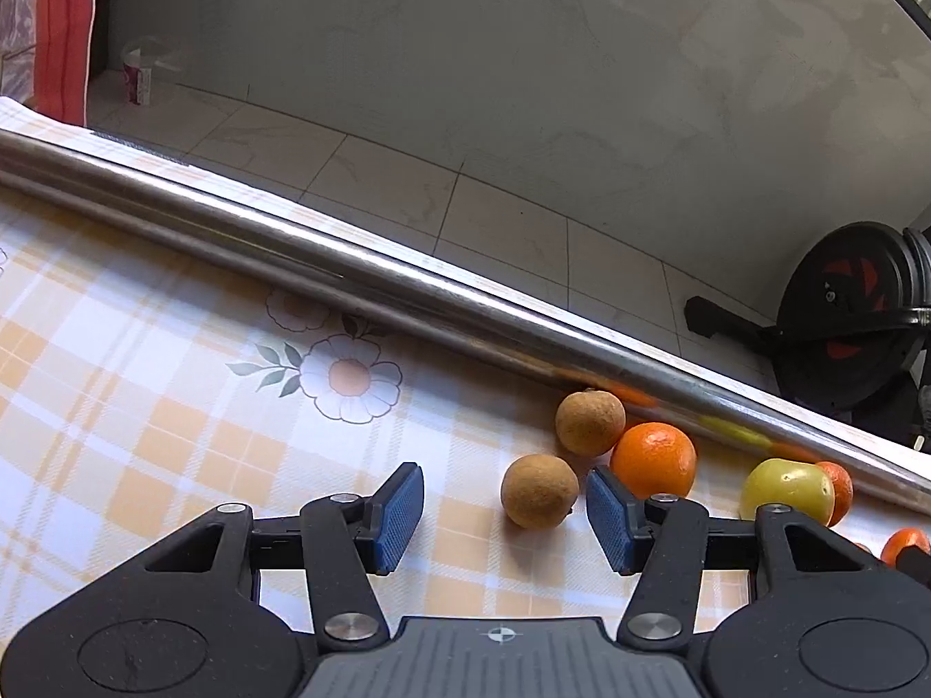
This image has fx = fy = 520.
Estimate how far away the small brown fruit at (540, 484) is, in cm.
18.5
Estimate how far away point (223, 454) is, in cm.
14.8
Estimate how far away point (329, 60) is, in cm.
99.9
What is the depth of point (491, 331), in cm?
20.8
